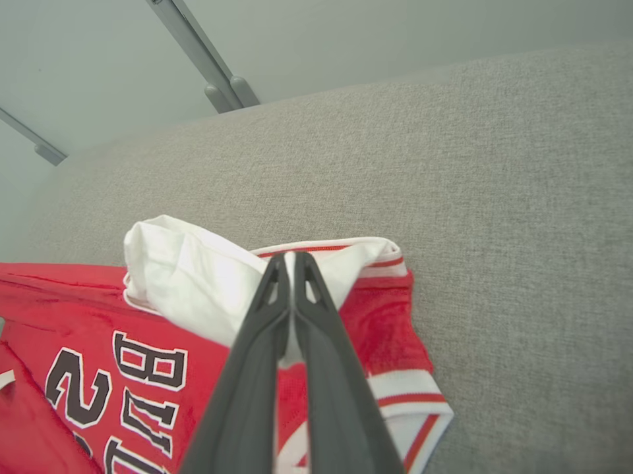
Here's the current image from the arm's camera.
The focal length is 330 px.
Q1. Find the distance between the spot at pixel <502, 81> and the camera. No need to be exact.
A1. 24 cm, roughly.

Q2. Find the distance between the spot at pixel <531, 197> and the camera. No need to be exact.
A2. 18 cm, roughly.

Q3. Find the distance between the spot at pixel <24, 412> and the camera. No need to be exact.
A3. 23 cm, roughly.

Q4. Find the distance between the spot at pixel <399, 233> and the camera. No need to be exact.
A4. 20 cm, roughly.

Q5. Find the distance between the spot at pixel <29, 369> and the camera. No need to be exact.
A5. 26 cm, roughly.

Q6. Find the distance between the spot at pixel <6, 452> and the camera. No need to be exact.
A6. 22 cm, roughly.

